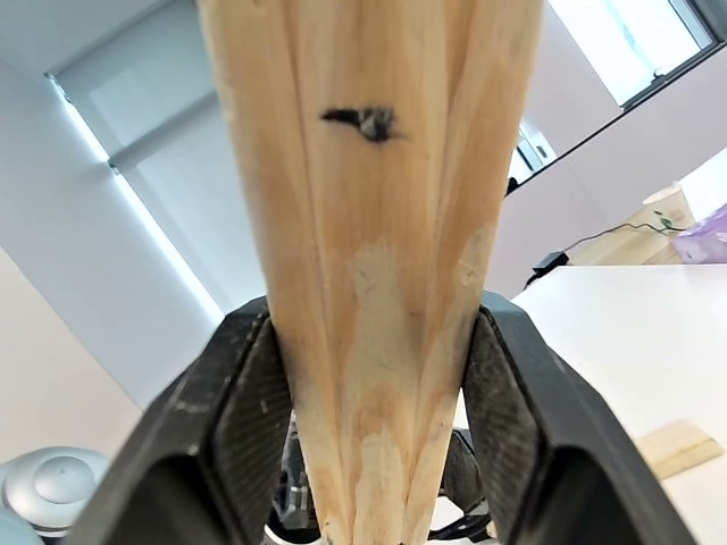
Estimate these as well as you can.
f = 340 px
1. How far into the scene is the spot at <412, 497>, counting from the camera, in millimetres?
Approx. 102 millimetres
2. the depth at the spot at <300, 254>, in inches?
Approx. 2.4 inches
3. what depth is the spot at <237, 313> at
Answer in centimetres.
Approx. 7.5 centimetres
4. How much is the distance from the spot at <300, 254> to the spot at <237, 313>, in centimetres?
Approx. 2.4 centimetres
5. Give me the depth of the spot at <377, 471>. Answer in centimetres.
Approx. 9.4 centimetres
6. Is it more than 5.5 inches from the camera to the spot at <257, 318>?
Nope
